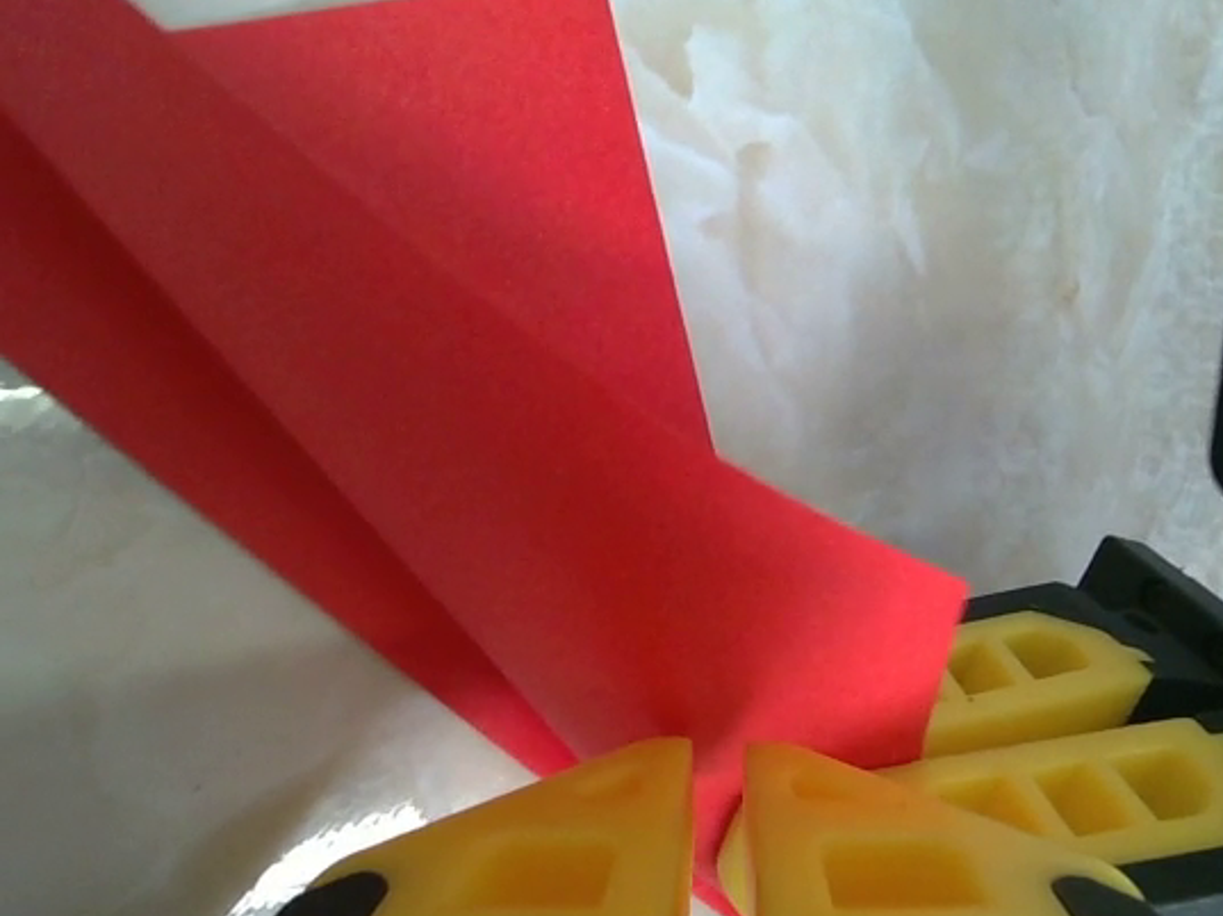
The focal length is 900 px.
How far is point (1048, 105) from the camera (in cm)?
20.9
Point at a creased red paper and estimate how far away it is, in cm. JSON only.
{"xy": [650, 595], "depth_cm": 9.3}
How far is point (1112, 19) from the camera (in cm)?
23.3
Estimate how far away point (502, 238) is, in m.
0.090
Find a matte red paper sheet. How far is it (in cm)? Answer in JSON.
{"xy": [331, 260], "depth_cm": 7.3}
